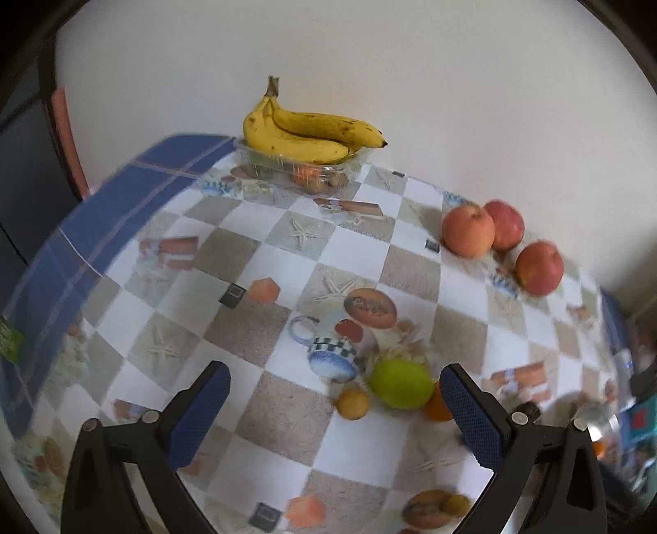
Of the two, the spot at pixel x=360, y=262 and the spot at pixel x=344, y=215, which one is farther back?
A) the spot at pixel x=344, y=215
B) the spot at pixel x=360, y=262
A
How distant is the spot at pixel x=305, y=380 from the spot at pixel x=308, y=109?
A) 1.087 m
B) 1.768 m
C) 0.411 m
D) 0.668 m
C
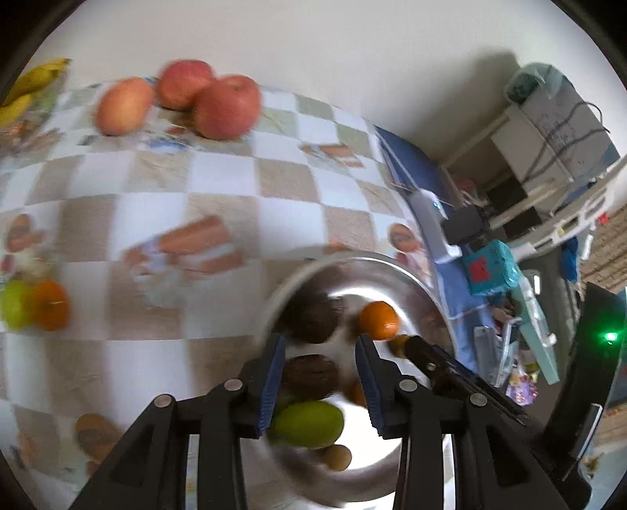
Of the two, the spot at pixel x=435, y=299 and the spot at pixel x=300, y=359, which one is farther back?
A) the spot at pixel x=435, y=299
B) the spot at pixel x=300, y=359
A
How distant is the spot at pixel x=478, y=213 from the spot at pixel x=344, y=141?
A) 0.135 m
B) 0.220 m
B
